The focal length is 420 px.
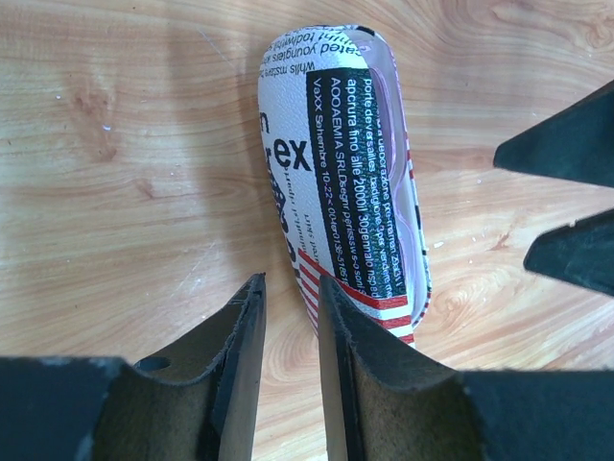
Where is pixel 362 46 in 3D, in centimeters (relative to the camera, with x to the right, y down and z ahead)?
(2.1, -7.0, 15.9)

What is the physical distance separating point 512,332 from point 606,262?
239 millimetres

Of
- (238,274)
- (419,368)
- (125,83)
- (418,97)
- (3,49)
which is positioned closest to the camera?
(419,368)

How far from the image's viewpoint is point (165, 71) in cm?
15.6

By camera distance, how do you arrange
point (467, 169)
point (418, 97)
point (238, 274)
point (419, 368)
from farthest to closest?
point (467, 169) → point (418, 97) → point (238, 274) → point (419, 368)

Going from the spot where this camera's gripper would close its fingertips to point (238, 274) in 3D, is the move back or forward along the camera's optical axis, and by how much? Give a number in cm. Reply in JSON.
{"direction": "forward", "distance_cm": 4.1}

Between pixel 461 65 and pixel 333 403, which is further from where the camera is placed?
pixel 461 65

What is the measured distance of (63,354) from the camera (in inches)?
6.03

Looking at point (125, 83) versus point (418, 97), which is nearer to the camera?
point (125, 83)

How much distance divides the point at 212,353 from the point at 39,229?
3.97 inches

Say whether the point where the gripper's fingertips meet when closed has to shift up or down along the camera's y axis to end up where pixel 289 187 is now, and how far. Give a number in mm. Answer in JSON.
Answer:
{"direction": "up", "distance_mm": 37}

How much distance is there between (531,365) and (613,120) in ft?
0.85

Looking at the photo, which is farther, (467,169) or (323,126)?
(467,169)

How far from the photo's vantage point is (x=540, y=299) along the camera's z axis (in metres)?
0.37

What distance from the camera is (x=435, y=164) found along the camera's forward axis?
255mm

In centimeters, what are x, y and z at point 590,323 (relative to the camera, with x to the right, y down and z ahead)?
(30.1, 9.9, 44.5)

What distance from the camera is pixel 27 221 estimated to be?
139 mm

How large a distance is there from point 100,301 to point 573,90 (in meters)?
0.37

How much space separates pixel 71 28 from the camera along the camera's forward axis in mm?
136

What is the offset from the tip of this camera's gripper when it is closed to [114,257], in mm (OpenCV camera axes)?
(-68, -8, 9)

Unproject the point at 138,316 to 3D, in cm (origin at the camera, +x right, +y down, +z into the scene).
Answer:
(-6.9, 3.5, 16.7)

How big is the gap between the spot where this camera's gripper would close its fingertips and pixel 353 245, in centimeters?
3.6

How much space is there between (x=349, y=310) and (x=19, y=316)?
0.12m

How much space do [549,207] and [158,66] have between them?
32.2 cm

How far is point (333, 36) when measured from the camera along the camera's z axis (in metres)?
0.16

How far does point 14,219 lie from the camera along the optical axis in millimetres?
137

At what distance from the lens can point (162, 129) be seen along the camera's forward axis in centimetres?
15.9
